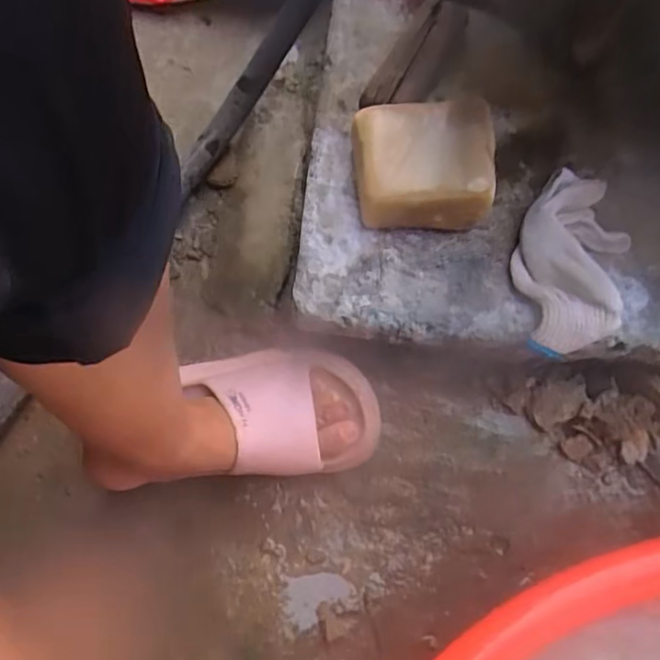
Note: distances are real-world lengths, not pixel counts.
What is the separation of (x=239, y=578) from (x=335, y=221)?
31.7cm

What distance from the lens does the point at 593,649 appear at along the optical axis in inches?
17.66

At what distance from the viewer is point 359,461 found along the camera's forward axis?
1.715ft

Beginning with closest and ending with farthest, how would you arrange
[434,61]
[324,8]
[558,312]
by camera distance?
[558,312] < [434,61] < [324,8]

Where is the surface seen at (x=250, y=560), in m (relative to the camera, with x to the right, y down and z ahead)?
(-0.069, 0.201, 0.535)

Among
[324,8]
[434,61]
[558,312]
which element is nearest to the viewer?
[558,312]

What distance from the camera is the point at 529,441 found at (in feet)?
1.74

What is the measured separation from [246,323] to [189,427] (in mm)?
161

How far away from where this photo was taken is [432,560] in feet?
1.75

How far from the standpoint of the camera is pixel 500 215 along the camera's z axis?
487 mm

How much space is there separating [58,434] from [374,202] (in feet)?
1.17

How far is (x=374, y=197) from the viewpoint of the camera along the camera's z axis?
1.462ft

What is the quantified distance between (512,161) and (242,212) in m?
0.26

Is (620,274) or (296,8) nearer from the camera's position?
(620,274)

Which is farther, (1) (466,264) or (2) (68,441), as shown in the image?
(2) (68,441)

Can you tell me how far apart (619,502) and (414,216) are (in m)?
0.31

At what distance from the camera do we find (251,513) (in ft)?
1.79

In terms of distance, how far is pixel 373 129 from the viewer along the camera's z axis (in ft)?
1.47

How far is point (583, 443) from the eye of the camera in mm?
528

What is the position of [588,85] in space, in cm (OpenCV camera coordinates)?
(21.3, -20.1, 50.6)

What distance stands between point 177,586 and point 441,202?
388mm

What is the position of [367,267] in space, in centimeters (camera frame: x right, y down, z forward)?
(2.9, -4.8, 47.8)

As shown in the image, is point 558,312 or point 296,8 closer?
point 558,312
